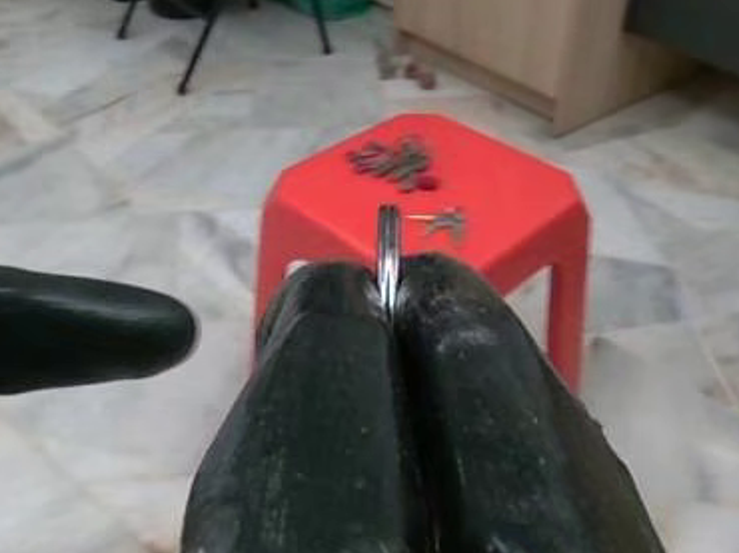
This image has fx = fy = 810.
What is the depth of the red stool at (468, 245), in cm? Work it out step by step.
Real size ≈ 36.3 cm
Edges: (267, 202), (585, 270)
Size in pixels = √((585 − 267)² + (270 − 202)²) = 325 px
Depth = focal length × real size / size in pixels = 810 × 36.3 / 325 = 90.5 cm
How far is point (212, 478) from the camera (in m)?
0.062
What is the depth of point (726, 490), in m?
1.058
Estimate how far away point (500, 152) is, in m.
0.908
